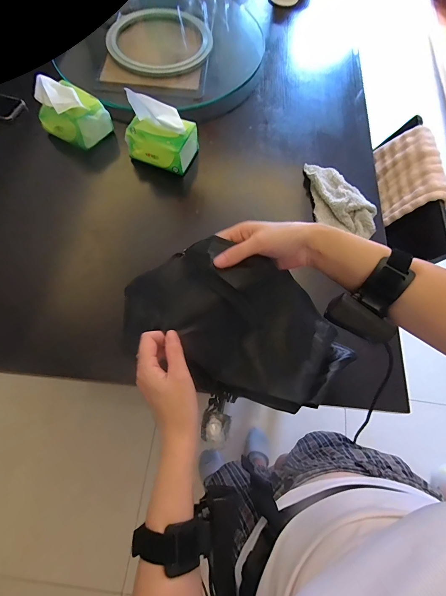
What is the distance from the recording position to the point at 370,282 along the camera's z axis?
0.303 metres

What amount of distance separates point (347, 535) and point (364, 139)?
82.8cm

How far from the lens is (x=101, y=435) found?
1.666 meters

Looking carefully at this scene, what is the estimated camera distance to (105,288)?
1051mm

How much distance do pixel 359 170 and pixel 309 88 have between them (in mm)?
348

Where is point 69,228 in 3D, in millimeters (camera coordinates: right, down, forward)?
(-512, -228, 973)

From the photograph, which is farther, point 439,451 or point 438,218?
point 439,451

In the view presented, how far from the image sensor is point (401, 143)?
2.630 ft

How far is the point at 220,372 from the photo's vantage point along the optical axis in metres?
0.397

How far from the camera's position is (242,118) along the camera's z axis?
2.457ft

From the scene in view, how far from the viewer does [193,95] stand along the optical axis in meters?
0.807

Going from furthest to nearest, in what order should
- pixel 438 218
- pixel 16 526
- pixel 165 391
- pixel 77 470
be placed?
pixel 77 470 > pixel 16 526 > pixel 438 218 > pixel 165 391

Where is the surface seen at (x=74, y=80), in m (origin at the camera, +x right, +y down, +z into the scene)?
(-0.409, -0.594, 0.819)

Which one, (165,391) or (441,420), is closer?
(165,391)

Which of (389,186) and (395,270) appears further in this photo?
(389,186)

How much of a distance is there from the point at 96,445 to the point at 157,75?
1.782m

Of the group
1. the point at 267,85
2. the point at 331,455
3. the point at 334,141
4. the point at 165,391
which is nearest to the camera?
the point at 165,391

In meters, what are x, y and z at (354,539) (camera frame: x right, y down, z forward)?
(0.122, 0.224, 0.256)

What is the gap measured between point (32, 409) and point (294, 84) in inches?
71.87

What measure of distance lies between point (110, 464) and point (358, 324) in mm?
1797

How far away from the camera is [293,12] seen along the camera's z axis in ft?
3.550

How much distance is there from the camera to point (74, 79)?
81.9 centimetres

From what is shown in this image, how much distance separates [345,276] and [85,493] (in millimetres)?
1816
